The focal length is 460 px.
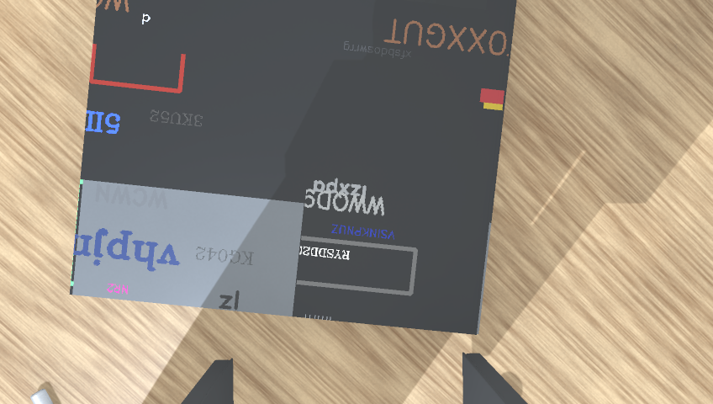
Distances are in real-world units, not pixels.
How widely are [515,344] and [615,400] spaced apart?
44 mm

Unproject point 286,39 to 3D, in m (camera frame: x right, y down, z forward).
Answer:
(-0.023, -0.053, 0.150)

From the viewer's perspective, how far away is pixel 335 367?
6.67 inches

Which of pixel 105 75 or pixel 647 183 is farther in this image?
pixel 647 183

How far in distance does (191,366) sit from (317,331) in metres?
0.048

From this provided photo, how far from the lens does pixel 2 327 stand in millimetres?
166

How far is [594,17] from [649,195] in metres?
0.069

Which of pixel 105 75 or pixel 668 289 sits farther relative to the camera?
pixel 668 289

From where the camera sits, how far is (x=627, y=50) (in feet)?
0.554

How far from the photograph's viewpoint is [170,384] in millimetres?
168

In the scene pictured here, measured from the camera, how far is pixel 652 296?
0.563 ft

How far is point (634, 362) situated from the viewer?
0.172 meters

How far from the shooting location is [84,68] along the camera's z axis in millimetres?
164

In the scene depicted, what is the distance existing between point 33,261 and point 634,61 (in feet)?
0.755

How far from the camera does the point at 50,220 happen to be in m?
0.165

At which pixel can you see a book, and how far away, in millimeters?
(294, 156), 151 millimeters

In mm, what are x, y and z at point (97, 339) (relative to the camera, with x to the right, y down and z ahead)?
(-94, 50, 167)

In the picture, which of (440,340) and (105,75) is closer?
(105,75)
